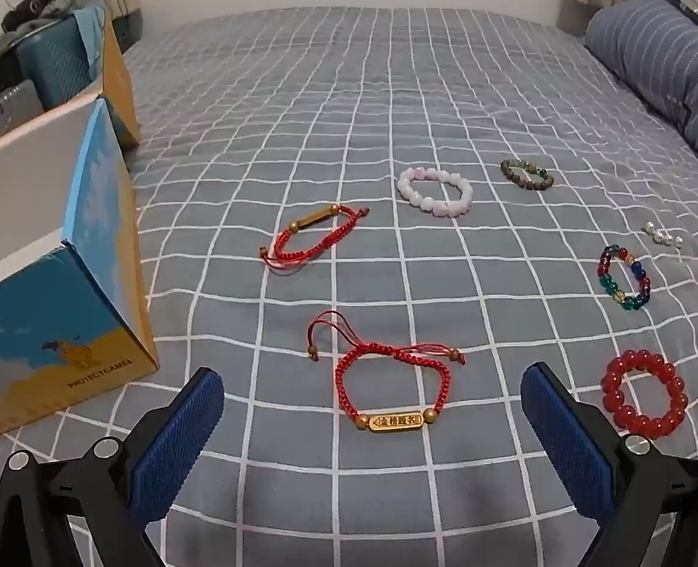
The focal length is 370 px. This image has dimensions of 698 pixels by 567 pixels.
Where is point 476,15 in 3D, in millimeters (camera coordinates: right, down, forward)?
(369, -795, 828)

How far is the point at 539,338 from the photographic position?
0.216 meters

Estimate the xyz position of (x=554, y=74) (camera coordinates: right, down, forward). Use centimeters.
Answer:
(47.2, -48.6, 65.2)

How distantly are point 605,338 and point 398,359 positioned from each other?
15.2 cm

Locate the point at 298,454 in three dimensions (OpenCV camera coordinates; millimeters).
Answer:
(-28, 91, 179)

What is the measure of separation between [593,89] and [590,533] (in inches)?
34.10

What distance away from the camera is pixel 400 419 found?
18.8cm

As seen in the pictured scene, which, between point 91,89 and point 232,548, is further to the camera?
point 91,89

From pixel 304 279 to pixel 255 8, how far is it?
3.697ft

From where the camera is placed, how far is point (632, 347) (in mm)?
205

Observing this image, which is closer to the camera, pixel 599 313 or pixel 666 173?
pixel 599 313

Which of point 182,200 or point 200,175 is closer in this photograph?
point 182,200

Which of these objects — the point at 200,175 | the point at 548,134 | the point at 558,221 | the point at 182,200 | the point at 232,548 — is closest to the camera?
the point at 232,548

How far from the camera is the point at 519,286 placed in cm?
24.4

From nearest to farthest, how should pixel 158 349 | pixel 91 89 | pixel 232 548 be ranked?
pixel 232 548 → pixel 158 349 → pixel 91 89

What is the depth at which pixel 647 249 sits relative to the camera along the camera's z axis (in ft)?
0.876

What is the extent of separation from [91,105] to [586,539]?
0.488m

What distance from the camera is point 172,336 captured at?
229mm

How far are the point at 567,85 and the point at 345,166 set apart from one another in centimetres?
62.4

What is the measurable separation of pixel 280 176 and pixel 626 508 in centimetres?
36.0

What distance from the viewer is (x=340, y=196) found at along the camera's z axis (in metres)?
0.322

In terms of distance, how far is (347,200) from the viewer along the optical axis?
31.6cm

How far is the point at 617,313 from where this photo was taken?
0.737 ft
